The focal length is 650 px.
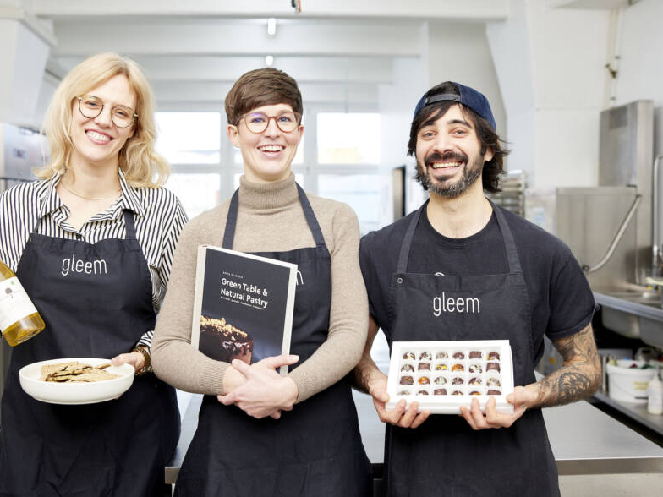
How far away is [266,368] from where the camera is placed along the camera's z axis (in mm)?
1351

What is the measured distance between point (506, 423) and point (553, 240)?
0.47 meters

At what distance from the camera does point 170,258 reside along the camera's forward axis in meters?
1.68

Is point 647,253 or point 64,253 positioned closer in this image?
point 64,253

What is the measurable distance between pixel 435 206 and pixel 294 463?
0.69 m

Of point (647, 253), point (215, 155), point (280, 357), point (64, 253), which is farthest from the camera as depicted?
point (215, 155)

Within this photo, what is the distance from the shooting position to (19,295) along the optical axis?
148cm

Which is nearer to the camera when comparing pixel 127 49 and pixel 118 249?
pixel 118 249

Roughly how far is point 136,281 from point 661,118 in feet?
14.3

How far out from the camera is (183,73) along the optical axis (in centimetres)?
940

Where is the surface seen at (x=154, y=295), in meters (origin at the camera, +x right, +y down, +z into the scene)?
(-0.46, 0.12, 1.68)

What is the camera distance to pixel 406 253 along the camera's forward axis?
1551 millimetres

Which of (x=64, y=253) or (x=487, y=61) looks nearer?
(x=64, y=253)

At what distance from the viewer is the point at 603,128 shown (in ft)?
17.4

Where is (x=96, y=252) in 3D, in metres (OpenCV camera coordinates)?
(-0.59, 0.01, 1.62)

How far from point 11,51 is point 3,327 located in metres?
4.79

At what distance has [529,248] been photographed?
1.53 meters

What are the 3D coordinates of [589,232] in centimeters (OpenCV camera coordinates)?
(195, -12, 499)

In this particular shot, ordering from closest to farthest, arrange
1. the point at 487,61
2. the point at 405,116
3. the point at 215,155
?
the point at 487,61 < the point at 405,116 < the point at 215,155

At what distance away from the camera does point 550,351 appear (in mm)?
4935

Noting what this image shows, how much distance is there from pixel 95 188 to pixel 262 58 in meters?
8.32

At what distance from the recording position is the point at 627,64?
5223 millimetres

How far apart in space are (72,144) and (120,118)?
162 mm
